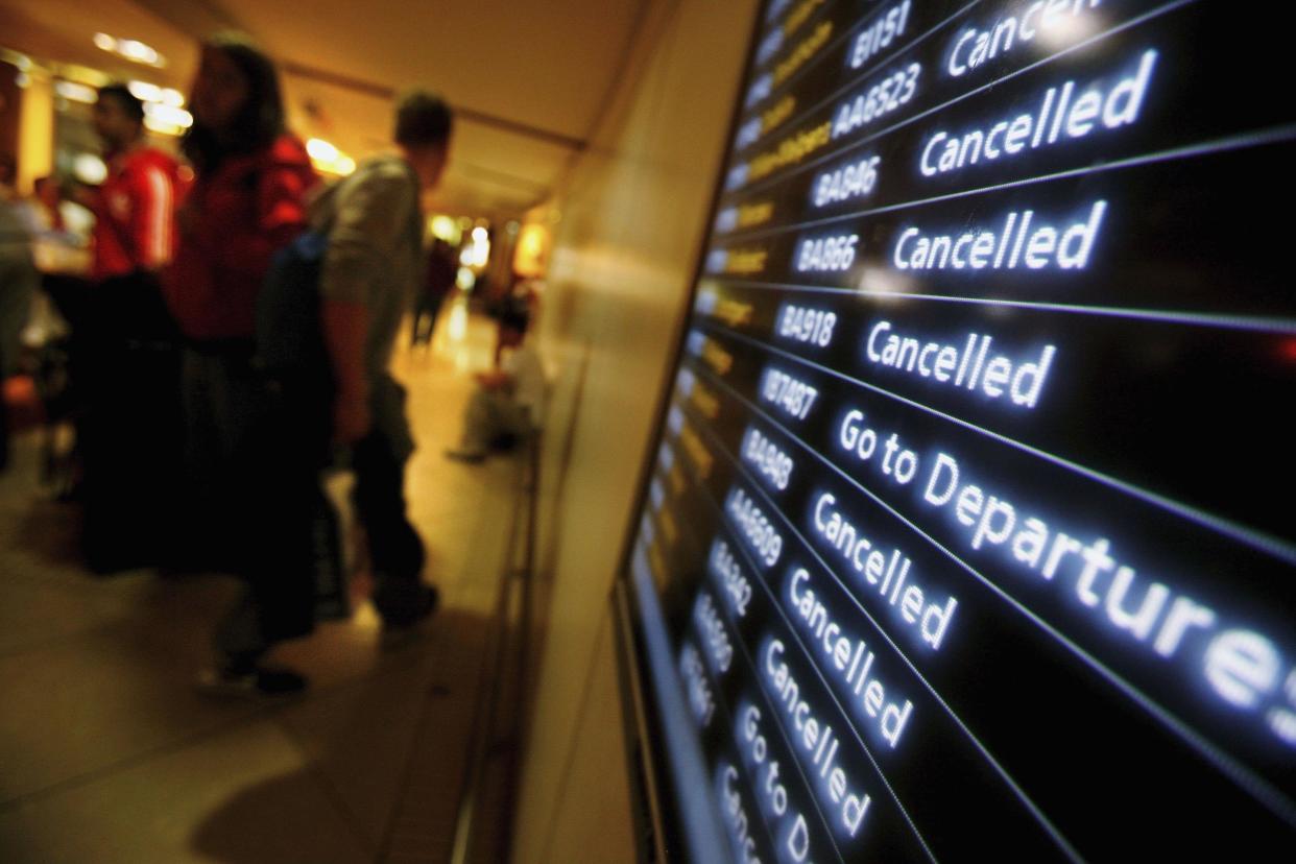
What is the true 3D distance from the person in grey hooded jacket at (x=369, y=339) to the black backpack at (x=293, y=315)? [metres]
0.232 metres
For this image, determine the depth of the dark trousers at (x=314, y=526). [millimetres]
2146 millimetres
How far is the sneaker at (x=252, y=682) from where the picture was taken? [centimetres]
214.6 centimetres
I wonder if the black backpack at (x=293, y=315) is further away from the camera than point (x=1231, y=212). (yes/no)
yes
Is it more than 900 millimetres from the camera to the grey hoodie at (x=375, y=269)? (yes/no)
yes
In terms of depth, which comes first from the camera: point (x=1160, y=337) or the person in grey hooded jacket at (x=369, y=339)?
point (x=1160, y=337)
